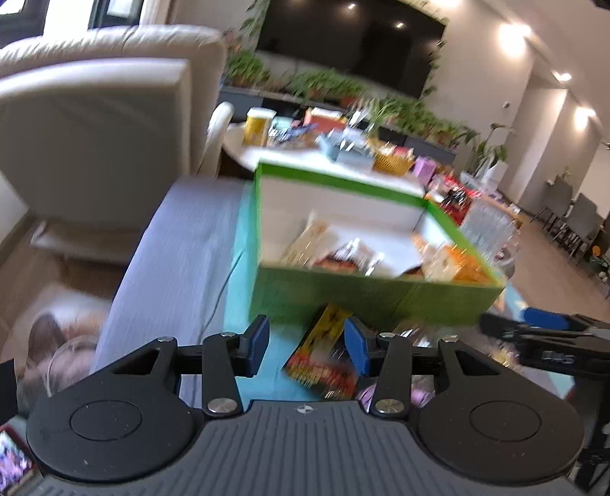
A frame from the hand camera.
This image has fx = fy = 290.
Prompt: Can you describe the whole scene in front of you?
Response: I'm facing a table with an open green box holding some wrapped items, and more colourful packets lie in front of it. A pale padded armchair is on the left, and another robot arm or gripper reaches in from the right. Behind are a cluttered white table, a row of green plants and a large dark screen on the wall.

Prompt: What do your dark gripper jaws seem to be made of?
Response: They seem to be made mostly of black plastic, with metal screws.

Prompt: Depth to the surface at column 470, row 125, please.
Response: 254.7 cm.

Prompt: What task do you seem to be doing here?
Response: Probably sorting packets into a box

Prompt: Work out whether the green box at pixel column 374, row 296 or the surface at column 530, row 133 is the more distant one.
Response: The surface at column 530, row 133.

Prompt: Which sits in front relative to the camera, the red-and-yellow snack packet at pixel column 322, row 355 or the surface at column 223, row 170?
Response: The red-and-yellow snack packet at pixel column 322, row 355.

